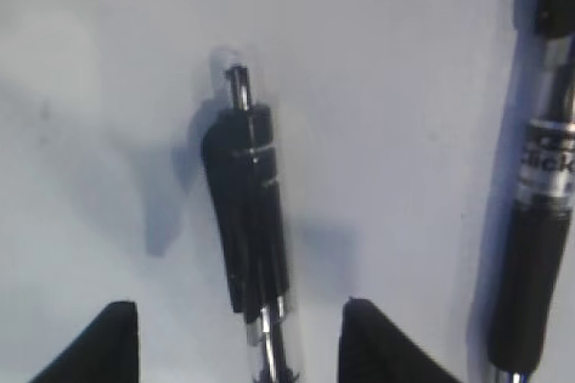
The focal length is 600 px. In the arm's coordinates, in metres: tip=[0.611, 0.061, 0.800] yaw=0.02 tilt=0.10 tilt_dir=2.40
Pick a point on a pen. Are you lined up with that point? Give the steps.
Pen: pixel (240, 153)
Where the gripper would land: (243, 302)
Error right in the picture ~ -0.001 m
Error up in the picture ~ 0.035 m
Picture right, in the arm's axes = (cos(yaw), sin(yaw)) = (cos(0.02), sin(0.02)) = (1.000, 0.020)
Picture up, in the arm's axes = (-sin(yaw), cos(yaw)) = (-0.020, 1.000)
Move = error right * picture right + error up * picture up = -0.001 * (1.000, 0.020) + 0.035 * (-0.020, 1.000) = (-0.002, 0.035) m
Target = tip + move = (0.611, 0.061) + (-0.002, 0.035) = (0.609, 0.096) m
Length of the move = sqrt((-0.002)**2 + 0.035**2) = 0.035 m
Lined up (within 0.02 m)? 0.035 >= 0.02, so no
